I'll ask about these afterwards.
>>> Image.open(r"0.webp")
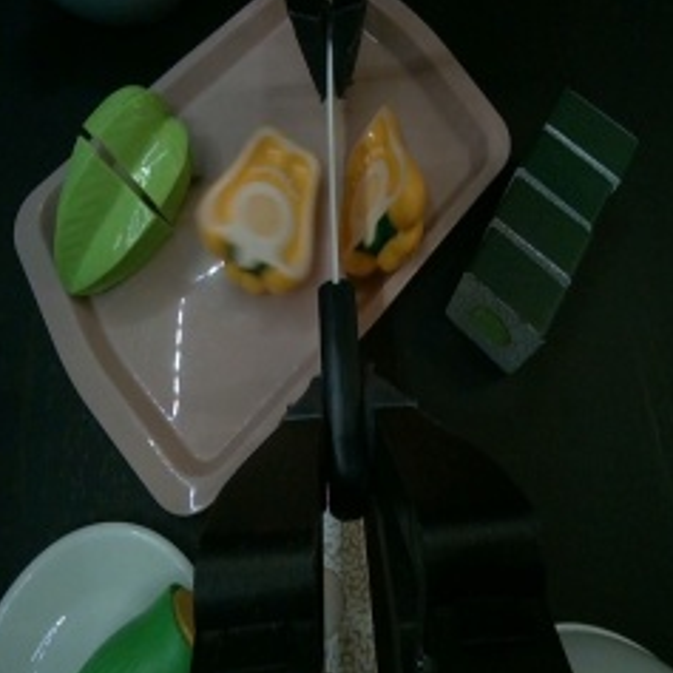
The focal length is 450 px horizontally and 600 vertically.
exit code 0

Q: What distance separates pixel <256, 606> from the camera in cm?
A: 6.8
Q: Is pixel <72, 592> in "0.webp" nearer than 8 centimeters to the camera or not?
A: nope
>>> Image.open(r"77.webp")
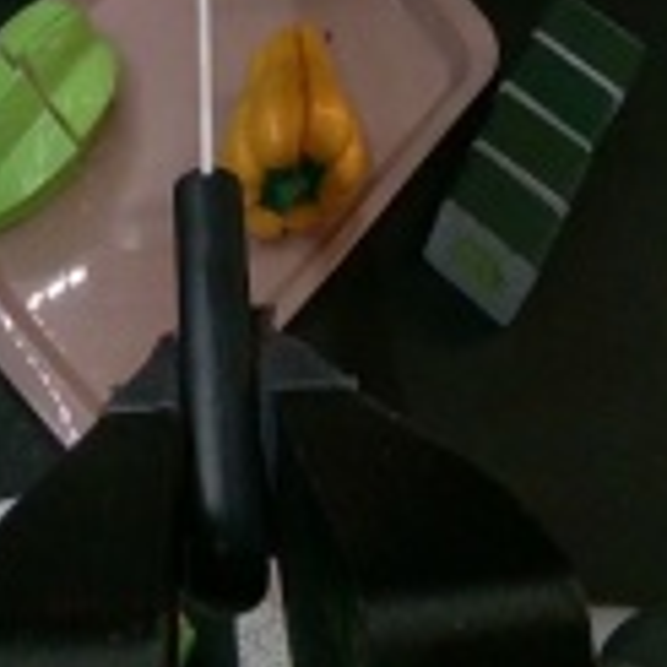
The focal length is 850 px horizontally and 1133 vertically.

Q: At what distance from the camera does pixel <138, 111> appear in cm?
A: 36.7
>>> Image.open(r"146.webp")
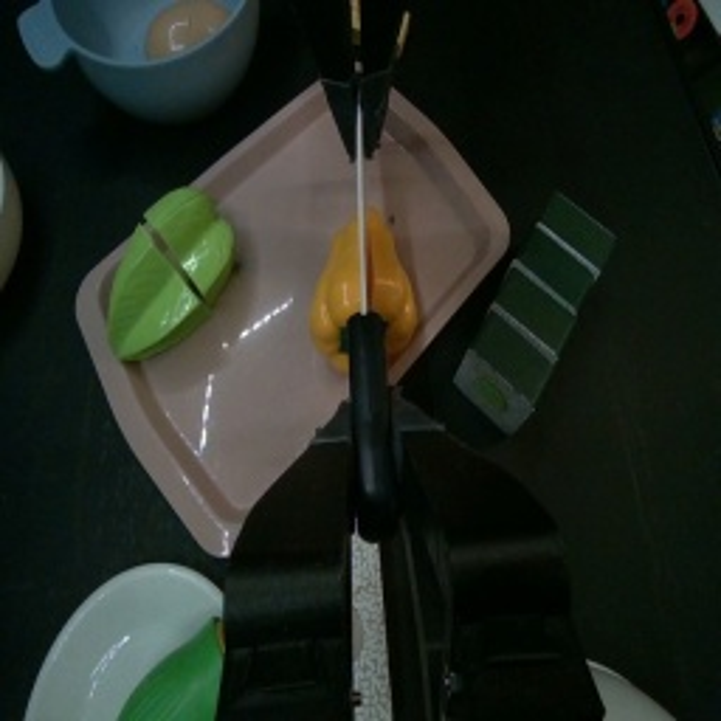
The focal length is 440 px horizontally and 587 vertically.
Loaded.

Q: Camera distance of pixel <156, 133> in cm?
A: 31.5
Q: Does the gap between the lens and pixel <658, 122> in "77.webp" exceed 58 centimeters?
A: nope
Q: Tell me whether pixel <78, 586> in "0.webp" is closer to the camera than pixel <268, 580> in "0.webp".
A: nope
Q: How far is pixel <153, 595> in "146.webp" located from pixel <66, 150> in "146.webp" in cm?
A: 24.9
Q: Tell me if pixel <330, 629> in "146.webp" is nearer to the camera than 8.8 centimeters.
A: yep
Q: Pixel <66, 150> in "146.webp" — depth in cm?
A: 31.1
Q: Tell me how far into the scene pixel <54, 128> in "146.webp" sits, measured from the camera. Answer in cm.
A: 31.6
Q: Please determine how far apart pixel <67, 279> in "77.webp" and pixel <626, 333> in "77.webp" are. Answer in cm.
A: 22.4
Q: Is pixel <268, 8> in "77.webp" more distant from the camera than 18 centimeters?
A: yep
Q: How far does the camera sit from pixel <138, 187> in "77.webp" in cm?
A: 35.5
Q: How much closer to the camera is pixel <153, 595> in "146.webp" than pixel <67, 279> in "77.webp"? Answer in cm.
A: 13.4
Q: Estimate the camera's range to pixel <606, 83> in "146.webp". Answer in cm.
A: 32.3
